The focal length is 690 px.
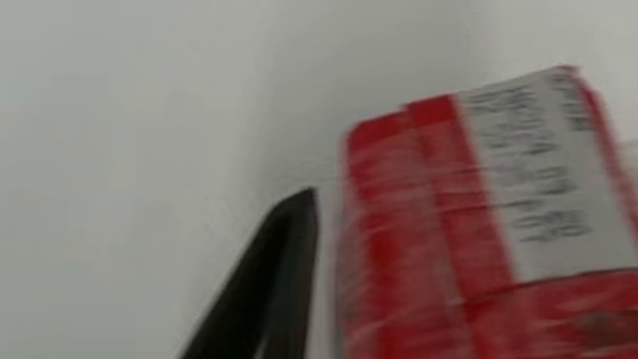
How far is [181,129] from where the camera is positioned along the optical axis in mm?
202

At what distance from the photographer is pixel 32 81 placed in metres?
0.223

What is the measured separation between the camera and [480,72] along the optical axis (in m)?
0.195

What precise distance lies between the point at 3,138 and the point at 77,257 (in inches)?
1.97

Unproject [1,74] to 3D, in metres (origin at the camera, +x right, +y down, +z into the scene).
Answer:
(-0.094, -0.031, 0.227)

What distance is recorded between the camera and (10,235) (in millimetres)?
191

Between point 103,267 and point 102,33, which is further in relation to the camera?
point 102,33

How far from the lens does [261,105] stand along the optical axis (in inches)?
7.96

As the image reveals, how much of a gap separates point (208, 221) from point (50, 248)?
41mm

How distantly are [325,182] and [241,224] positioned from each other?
2.4 centimetres

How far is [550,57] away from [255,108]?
85 millimetres

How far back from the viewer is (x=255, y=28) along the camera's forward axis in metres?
0.221

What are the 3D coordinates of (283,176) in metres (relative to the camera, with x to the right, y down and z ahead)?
(-0.009, -0.001, 0.186)

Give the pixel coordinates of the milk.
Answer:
[513,319]

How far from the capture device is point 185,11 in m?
0.230

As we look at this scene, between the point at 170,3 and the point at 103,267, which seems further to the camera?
the point at 170,3

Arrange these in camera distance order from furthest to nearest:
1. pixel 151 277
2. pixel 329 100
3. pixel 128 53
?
1. pixel 128 53
2. pixel 329 100
3. pixel 151 277

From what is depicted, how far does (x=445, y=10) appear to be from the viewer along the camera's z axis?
8.35 inches
